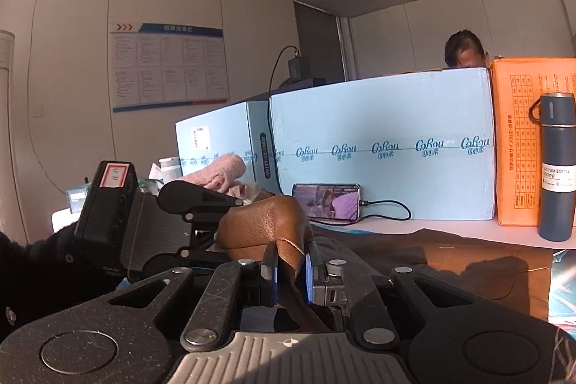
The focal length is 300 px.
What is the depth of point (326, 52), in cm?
396.8
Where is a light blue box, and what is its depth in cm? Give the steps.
Pixel: (379, 118)
Edges: (378, 77), (388, 199)
Apparent size = sqrt((388 - 378)**2 + (199 - 77)**2) = 122 px
True size ~ 23.1 cm
Distance = focal length * true size / apparent size = 300 * 23.1 / 122 = 56.8 cm
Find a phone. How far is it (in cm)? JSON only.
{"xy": [327, 200], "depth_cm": 60.9}
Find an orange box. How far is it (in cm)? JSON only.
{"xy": [518, 134], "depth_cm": 38.3}
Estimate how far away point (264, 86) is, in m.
3.190
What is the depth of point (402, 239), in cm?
41.2
